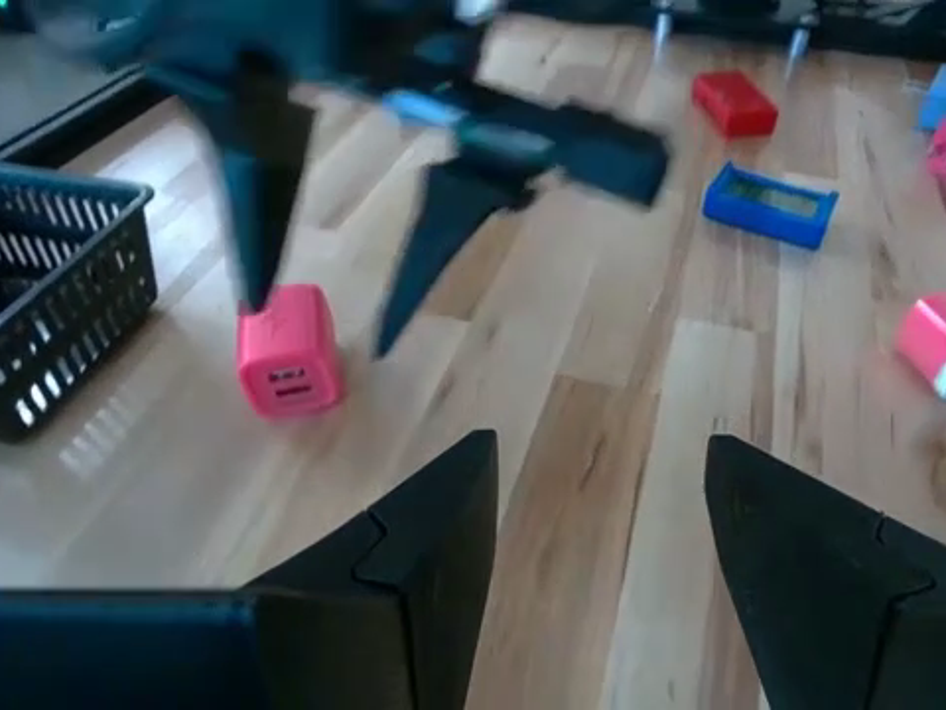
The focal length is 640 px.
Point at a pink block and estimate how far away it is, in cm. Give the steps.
Location: (288, 354)
Opposite edges: (236, 360), (335, 343)
Span in pixels = √((335 - 236)² + (360 - 343)²) = 100 px
Physical span ≈ 3.4 cm
Depth = focal length · physical span / span in pixels = 640 · 3.4 / 100 = 21.8 cm
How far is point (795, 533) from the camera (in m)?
0.07
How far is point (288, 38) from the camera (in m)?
0.18
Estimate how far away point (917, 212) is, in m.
0.35
